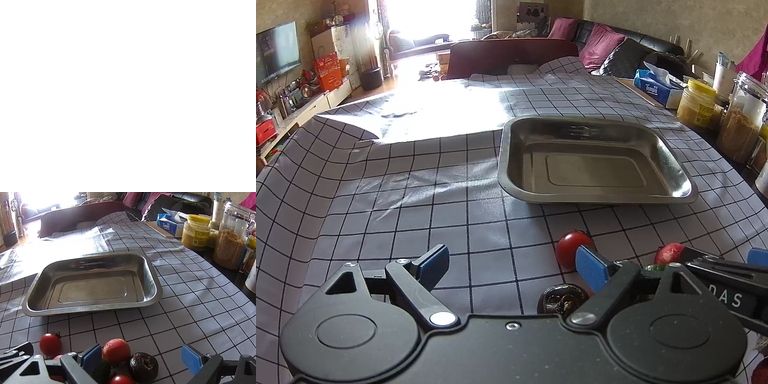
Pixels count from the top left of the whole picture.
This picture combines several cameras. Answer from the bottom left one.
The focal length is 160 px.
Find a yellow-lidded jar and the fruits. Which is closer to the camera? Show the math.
Yellow-lidded jar: pixel (195, 232), depth: about 42.3 cm
Fruits: pixel (116, 352), depth: about 18.0 cm
Compare the depths: 18.0 < 42.3
Answer: fruits
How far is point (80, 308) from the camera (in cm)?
22.3
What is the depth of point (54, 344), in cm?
18.8
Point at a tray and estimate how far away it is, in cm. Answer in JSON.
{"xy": [88, 308], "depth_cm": 22.5}
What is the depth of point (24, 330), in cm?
22.4
